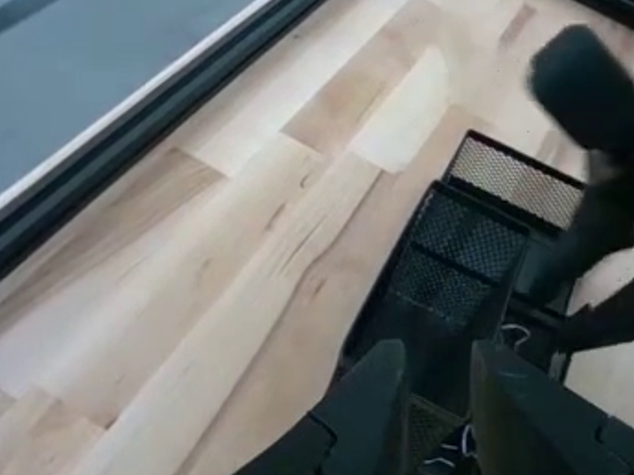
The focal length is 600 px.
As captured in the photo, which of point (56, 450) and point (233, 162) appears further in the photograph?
point (233, 162)

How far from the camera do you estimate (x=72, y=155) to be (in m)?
0.367

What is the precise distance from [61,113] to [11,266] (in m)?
1.336

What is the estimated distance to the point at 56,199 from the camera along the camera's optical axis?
1.139ft

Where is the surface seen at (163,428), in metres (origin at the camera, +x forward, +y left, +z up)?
(0.294, 0.073, -0.092)

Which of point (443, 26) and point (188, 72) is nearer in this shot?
point (188, 72)

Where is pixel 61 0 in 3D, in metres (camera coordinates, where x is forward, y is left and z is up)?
(1.787, 0.708, 0.663)

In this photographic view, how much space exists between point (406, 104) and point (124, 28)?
1.518m

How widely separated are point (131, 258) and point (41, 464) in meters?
0.115

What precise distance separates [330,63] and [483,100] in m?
0.124

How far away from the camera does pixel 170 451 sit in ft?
0.944

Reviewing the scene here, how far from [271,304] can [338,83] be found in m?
0.198

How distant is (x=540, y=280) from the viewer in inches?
10.43

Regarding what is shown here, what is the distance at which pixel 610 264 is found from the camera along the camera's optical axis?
0.386 meters

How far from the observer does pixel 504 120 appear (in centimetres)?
45.7

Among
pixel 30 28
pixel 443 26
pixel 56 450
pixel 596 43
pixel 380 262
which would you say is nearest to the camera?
pixel 596 43

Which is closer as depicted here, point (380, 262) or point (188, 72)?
point (380, 262)

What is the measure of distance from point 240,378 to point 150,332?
54mm

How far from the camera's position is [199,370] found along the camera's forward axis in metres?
0.313

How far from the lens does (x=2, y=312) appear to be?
320 millimetres

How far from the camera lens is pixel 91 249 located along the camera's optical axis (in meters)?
0.348

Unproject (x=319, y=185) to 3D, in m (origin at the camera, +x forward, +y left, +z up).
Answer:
(0.396, -0.003, 0.034)

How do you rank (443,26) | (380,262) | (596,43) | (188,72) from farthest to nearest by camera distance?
(443,26) > (188,72) > (380,262) > (596,43)
